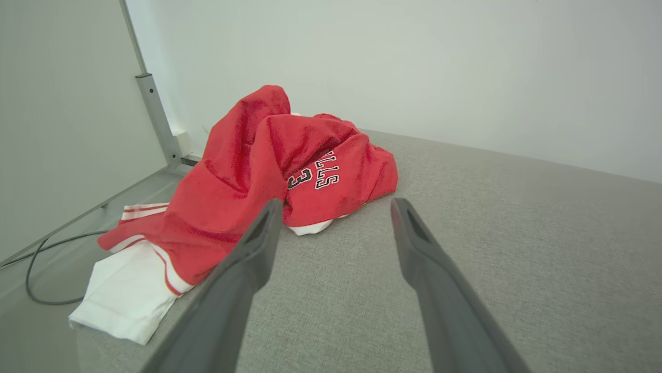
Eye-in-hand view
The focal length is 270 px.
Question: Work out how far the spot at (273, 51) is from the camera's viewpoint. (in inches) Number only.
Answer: 28.8

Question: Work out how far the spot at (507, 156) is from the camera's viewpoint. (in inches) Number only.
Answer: 17.7

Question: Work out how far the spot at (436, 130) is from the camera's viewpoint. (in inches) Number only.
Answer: 26.4

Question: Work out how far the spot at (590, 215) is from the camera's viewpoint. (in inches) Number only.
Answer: 12.2

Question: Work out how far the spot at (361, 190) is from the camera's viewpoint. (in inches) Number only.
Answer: 12.4

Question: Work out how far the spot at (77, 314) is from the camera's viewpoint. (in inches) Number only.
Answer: 9.2

